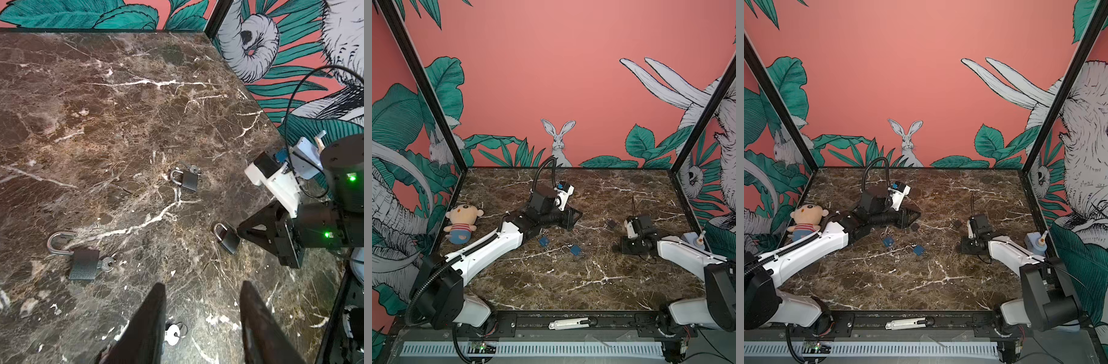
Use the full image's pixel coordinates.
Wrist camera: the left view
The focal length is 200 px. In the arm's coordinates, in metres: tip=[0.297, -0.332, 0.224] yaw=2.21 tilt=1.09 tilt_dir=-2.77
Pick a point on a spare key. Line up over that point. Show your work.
Spare key: pixel (172, 333)
Going straight down, the gripper lands at: (123, 306)
Gap right in the picture ≈ 0.065 m
Gap up in the picture ≈ -0.027 m
Picture right, in the arm's axes = (cos(yaw), sin(yaw)) = (cos(2.21), sin(2.21)) = (-0.597, 0.803)
Picture up, in the arm's axes = (-sin(yaw), cos(yaw)) = (-0.803, -0.597)
Move = gap right × picture right + gap up × picture up = 0.065 × (-0.597, 0.803) + (-0.027) × (-0.803, -0.597) = (-0.017, 0.068) m
Target = tip + move = (0.297, -0.332) + (-0.017, 0.068) = (0.280, -0.264) m
Distance to move = √((-0.017)² + 0.068²) = 0.070 m
Lined up before moving (within 0.02 m)? 0.070 ≥ 0.02, so no
